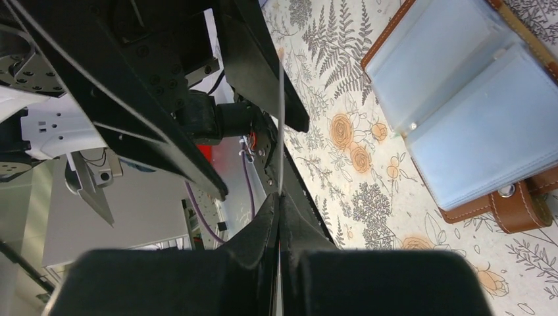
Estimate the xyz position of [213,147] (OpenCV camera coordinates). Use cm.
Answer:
(-22.2, -4.6, 92.6)

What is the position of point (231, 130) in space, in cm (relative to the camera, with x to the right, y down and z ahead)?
(-8.9, -5.5, 51.1)

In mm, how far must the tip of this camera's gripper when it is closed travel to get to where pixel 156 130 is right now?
68

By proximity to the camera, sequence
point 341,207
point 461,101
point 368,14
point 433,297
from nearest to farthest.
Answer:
point 433,297
point 461,101
point 368,14
point 341,207

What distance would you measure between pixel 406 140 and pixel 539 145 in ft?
0.278

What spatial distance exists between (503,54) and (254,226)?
0.171 meters

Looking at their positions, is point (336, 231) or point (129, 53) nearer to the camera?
point (129, 53)

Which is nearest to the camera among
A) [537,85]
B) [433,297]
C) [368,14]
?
[433,297]

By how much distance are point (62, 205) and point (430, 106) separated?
73.90 inches

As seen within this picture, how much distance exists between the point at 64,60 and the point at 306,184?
0.316 meters

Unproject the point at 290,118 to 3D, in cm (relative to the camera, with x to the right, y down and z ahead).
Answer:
(0.5, -2.5, 16.3)

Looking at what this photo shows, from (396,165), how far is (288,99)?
14.1 centimetres

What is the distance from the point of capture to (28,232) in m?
2.978

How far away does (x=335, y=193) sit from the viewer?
0.340 meters

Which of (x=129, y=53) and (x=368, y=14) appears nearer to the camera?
(x=129, y=53)

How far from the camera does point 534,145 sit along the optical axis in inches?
5.86

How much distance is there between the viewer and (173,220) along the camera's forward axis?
1689 millimetres

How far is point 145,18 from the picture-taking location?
14.6 cm

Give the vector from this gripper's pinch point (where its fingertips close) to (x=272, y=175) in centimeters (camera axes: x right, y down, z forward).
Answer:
(-1.5, 0.6, 34.5)

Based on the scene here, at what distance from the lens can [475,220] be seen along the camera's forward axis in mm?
194

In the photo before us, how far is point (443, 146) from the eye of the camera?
0.195 meters

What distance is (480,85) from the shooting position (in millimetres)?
172

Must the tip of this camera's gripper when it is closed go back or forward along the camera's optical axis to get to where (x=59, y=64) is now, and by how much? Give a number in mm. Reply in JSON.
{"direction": "back", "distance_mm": 28}

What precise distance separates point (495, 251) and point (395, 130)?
0.110 meters

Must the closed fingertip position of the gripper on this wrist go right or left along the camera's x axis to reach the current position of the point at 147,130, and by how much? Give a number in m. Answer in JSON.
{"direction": "left", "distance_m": 0.064}

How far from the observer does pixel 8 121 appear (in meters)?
0.373

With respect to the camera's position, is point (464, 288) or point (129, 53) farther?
point (129, 53)
